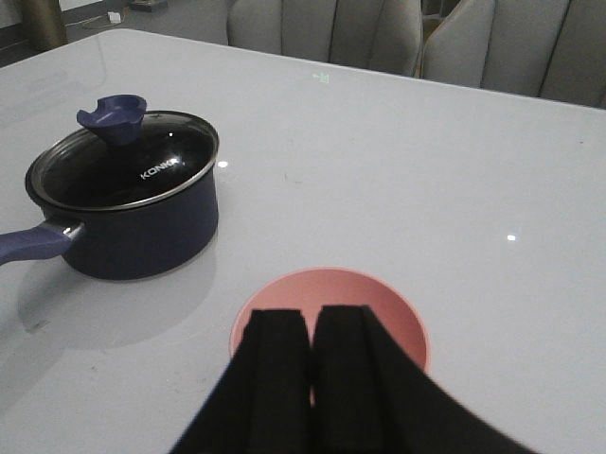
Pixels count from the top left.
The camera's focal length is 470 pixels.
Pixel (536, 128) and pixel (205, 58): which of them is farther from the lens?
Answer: Pixel (205, 58).
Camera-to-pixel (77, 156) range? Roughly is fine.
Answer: Approximately 0.45 m.
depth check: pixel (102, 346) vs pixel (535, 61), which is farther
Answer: Pixel (535, 61).
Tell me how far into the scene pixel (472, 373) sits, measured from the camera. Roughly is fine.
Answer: Approximately 0.36 m.
